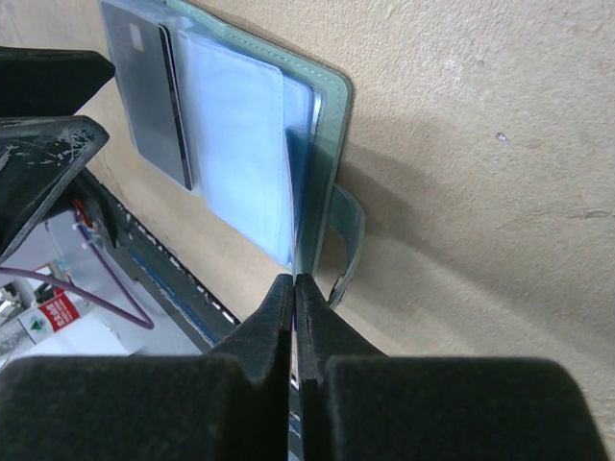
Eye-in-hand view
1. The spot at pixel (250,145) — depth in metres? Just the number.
0.17
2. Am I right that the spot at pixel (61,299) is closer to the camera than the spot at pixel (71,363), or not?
no
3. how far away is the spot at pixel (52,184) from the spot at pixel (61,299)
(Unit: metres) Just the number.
0.76
